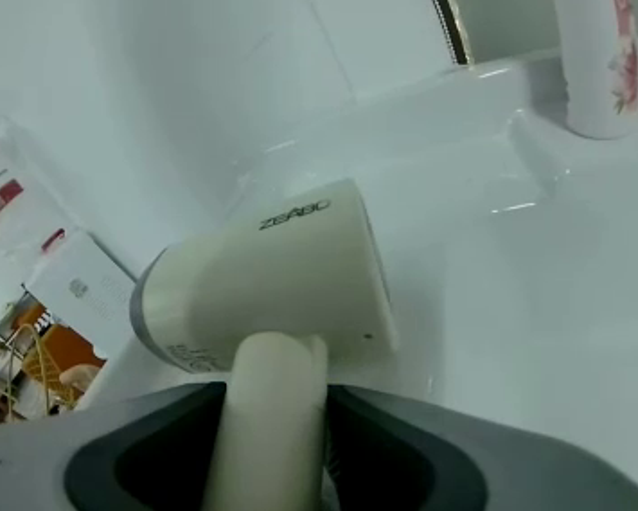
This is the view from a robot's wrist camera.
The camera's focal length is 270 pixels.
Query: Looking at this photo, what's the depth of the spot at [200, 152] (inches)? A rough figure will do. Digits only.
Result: 14
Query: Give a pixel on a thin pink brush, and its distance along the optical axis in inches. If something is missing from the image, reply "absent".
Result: absent
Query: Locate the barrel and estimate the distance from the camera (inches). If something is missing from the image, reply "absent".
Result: [266, 276], 3 inches
